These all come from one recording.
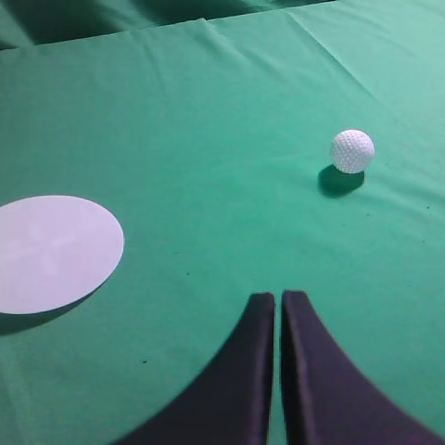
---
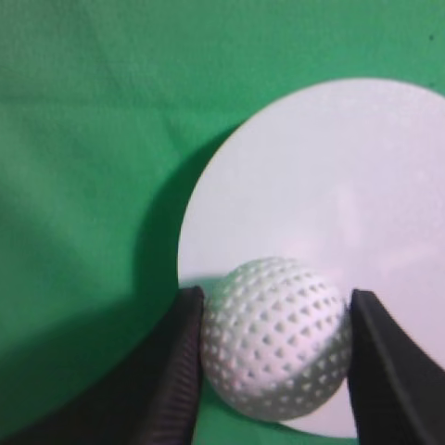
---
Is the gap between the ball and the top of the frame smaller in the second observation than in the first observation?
no

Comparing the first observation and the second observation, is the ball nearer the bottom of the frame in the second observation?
yes

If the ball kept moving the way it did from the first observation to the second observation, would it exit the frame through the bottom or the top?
the bottom

